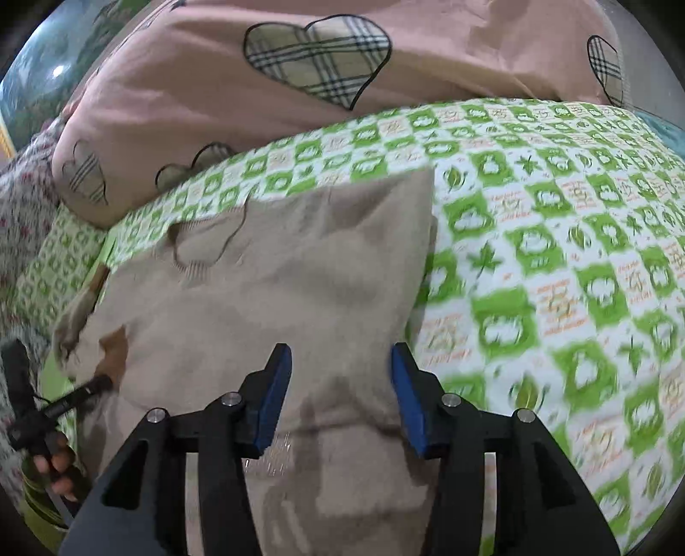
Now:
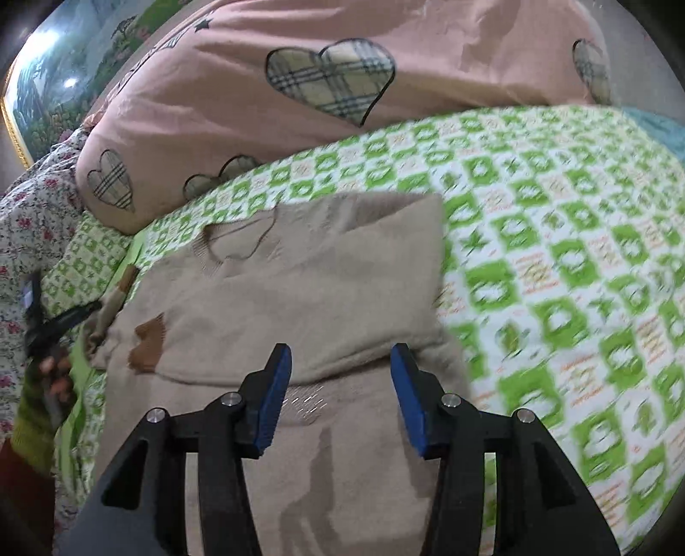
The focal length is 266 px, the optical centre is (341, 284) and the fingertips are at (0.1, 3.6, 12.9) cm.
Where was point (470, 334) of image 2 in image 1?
[475, 388]
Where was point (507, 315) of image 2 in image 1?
[524, 365]
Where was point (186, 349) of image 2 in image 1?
[149, 368]
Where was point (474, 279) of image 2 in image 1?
[483, 312]
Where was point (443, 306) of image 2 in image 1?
[444, 348]
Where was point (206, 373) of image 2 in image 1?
[169, 396]
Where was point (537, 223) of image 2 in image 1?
[561, 239]
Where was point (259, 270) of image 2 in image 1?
[223, 280]
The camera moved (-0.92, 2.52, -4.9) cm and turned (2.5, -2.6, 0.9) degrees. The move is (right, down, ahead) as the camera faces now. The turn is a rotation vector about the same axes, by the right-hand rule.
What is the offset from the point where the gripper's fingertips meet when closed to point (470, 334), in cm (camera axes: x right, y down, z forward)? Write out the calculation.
Same point in image 1: (475, 388)
Lens distortion: too large to triangulate
Depth by eye ≈ 16.3 cm
Right of the camera ≈ 8.7 cm
Down from the camera ≈ 3.4 cm
Offset = (right, down, depth) − fingertips = (8.7, 3.4, 16.3) − (0.1, 3.6, 12.9) = (8.6, -0.2, 3.4) cm
Is that point where the fingertips would close? no
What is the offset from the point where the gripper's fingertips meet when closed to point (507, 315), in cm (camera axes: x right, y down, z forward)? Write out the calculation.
Same point in image 1: (524, 365)
Lens distortion: too large to triangulate
Depth by eye ≈ 15.7 cm
Right of the camera ≈ 11.5 cm
Down from the camera ≈ 2.2 cm
Offset = (right, down, depth) − fingertips = (11.5, 2.2, 15.7) − (0.1, 3.6, 12.9) = (11.4, -1.4, 2.8) cm
Is that point where the fingertips would close? no
